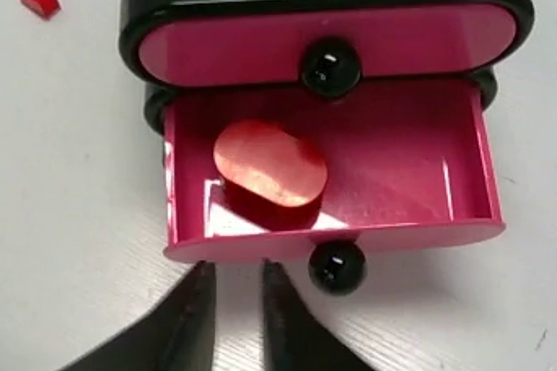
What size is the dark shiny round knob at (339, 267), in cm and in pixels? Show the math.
True span: about 2.8 cm
Edge pixels: (310, 267), (365, 267)
Span in the image = 365 - 310 = 55 px
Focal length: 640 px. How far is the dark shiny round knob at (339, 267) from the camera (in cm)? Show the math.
Distance from the camera = focal length * true span / span in the image = 640 * 2.8 / 55 = 32.6 cm
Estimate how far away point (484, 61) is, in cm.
31.6
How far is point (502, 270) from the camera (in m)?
0.41
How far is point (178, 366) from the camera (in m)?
0.09
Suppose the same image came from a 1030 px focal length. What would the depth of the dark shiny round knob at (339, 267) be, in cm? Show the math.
Distance from the camera = focal length * true span / span in the image = 1030 * 2.8 / 55 = 52.4 cm
